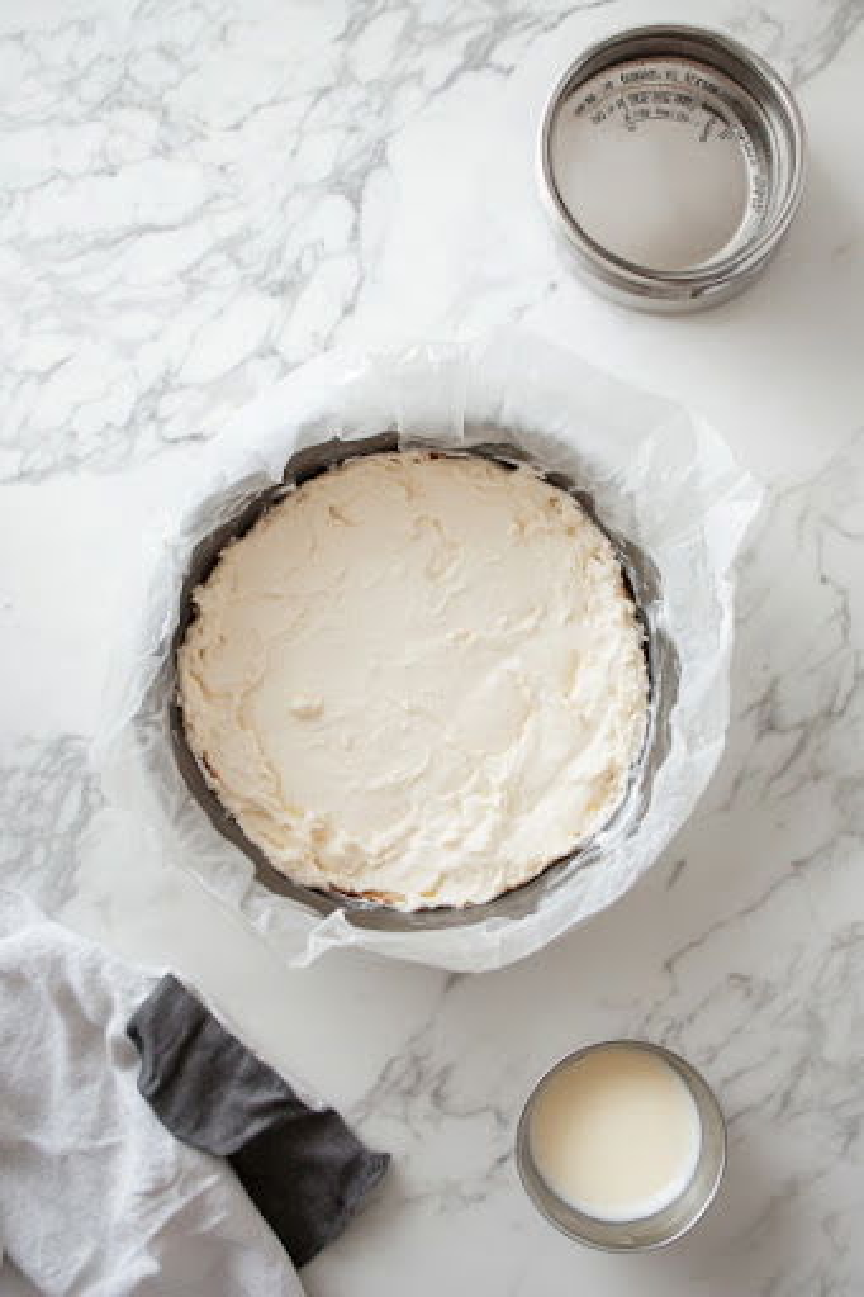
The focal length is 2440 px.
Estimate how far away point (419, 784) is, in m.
1.100
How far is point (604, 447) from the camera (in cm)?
110.2
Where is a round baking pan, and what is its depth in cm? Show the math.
Position in the image: (556, 870)
Endpoints: (186, 576), (647, 794)
Size in pixels = √((647 - 186)² + (794 - 576)²) = 510 px
Real size ≈ 23.0 cm
Depth = focal length × real size / size in pixels = 2440 × 23.0 / 510 = 110.0 cm
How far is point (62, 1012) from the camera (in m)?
1.086
